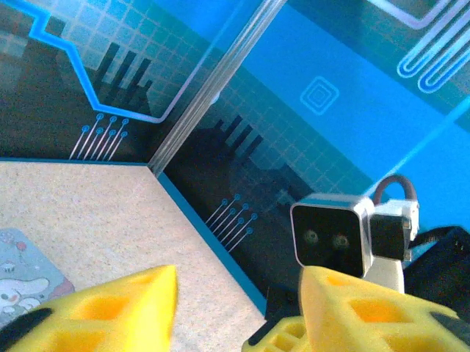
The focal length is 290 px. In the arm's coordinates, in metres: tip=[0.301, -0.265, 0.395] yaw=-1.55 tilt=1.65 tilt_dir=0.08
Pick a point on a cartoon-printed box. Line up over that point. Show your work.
Cartoon-printed box: pixel (20, 273)
Spot straight below the gripper: below the image
Error right in the image: about -0.107 m
Error up in the image: about 0.200 m
Image right, in the arm's axes = (cos(yaw), sin(yaw)) = (cos(-1.55), sin(-1.55)) = (0.021, -1.000)
Image up, in the arm's axes = (-sin(yaw), cos(yaw)) = (1.000, 0.021)
Move = error right * image right + error up * image up = -0.107 * (0.021, -1.000) + 0.200 * (1.000, 0.021) = (0.198, 0.111) m
Goal = tip + move = (0.301, -0.265) + (0.198, 0.111) = (0.499, -0.154) m
Length of the move = sqrt(0.198^2 + 0.111^2) = 0.227 m
Already lined up (within 0.02 m)? 0.227 >= 0.02, so no
